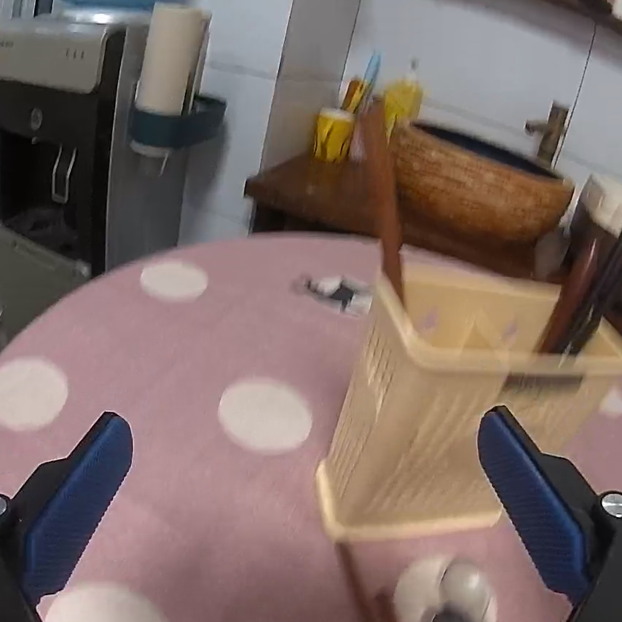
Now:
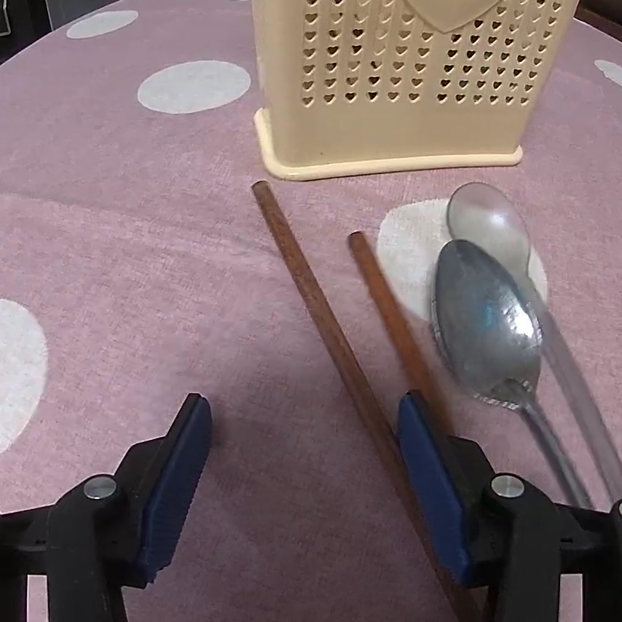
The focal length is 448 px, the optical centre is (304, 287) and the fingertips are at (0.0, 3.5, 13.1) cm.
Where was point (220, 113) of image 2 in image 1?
[290, 459]
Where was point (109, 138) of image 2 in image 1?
[199, 457]
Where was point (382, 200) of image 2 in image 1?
[401, 558]
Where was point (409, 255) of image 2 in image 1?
[412, 603]
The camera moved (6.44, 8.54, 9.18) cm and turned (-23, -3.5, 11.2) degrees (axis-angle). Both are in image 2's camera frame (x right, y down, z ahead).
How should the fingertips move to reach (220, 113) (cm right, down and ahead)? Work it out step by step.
Same point in image 1: (290, 459)
Lens distortion: too large to triangulate
Depth by eye ≈ 22.5 cm
Right of the camera ≈ -4.5 cm
Down from the camera ≈ -9.4 cm
From the fingertips = (right, down, depth) − fingertips = (-4.5, -9.4, 22.5) − (0.0, 3.5, 13.1) = (-4.5, -12.9, 9.4) cm
Would closing now pinch that exact spot? no
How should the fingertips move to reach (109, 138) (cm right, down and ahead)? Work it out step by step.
Same point in image 1: (199, 457)
Lens distortion: too large to triangulate
Depth by eye ≈ 21.3 cm
Right of the camera ≈ -10.4 cm
Down from the camera ≈ -8.0 cm
From the fingertips = (right, down, depth) − fingertips = (-10.4, -8.0, 21.3) − (0.0, 3.5, 13.1) = (-10.4, -11.5, 8.2) cm
Would closing now pinch that exact spot? no
